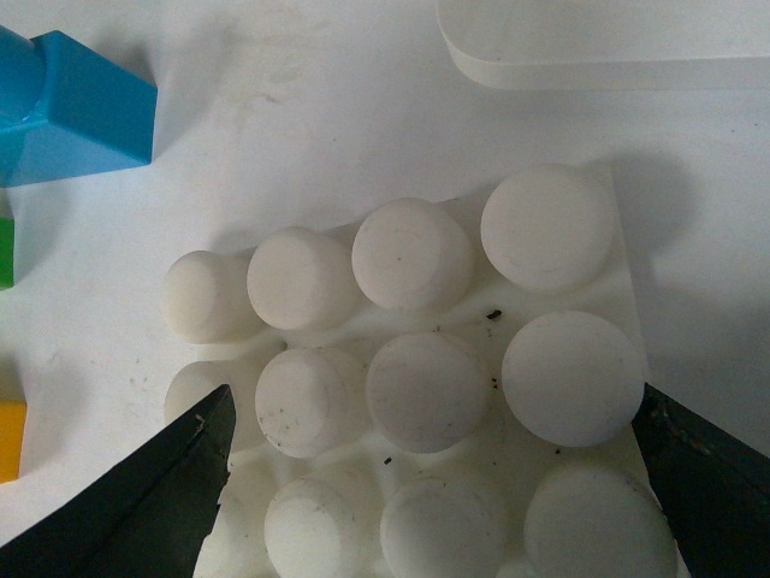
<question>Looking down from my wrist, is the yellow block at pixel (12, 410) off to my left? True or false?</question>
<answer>True</answer>
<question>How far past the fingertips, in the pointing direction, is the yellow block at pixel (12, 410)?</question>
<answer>Roughly 7 centimetres</answer>
